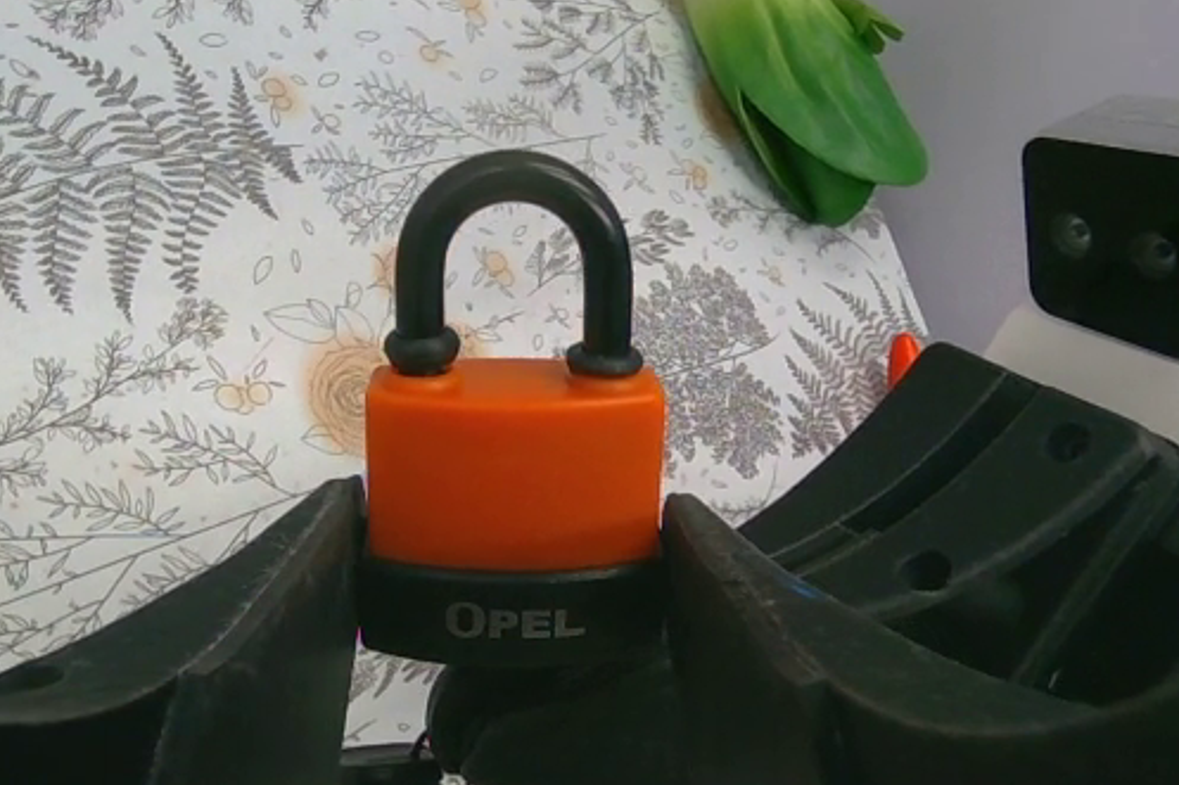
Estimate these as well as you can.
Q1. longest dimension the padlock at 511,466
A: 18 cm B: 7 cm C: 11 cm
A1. B: 7 cm

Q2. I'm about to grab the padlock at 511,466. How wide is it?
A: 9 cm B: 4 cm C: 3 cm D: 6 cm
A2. B: 4 cm

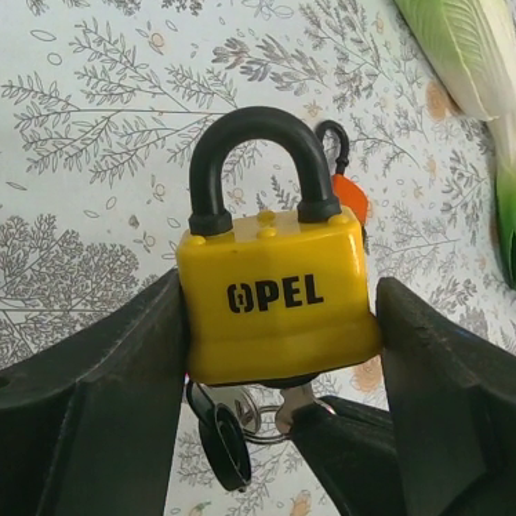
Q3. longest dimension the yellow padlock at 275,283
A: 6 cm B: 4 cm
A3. A: 6 cm

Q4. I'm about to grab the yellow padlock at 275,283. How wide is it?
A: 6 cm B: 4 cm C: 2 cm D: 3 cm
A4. B: 4 cm

